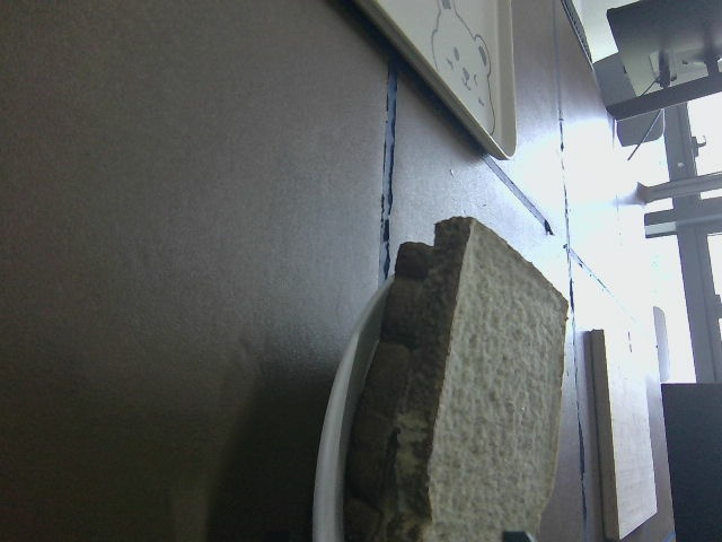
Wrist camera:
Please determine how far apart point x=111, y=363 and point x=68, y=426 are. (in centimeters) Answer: The real-world distance between point x=111, y=363 and point x=68, y=426 is approximately 1.9 cm.
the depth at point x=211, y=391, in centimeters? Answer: Point x=211, y=391 is at a depth of 17.0 cm.
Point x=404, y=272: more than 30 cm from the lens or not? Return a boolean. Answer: false
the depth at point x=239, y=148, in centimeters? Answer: In this image, the depth of point x=239, y=148 is roughly 19.4 cm.
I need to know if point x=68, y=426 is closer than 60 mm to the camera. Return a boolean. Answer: false
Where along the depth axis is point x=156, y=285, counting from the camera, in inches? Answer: Point x=156, y=285 lies at roughly 6.2 in from the camera.
